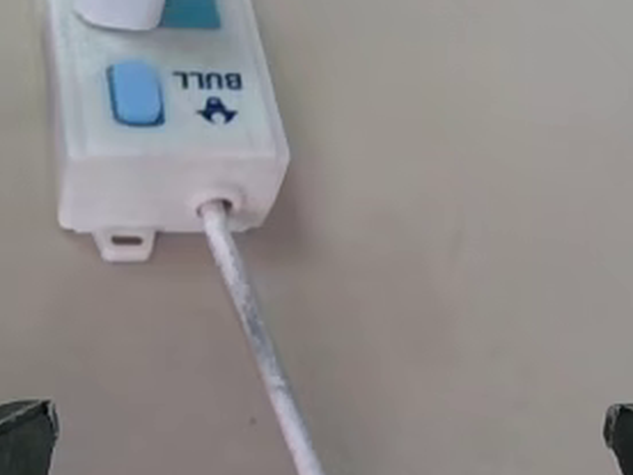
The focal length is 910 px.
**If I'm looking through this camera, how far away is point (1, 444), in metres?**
0.08 metres, roughly.

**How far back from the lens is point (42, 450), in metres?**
Roughly 0.10 metres.

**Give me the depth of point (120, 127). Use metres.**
Roughly 0.22 metres from the viewpoint.

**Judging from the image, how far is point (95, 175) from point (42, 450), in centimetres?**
They're about 13 centimetres apart.

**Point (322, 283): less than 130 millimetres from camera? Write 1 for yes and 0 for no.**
0

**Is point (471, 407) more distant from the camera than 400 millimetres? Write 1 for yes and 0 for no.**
0

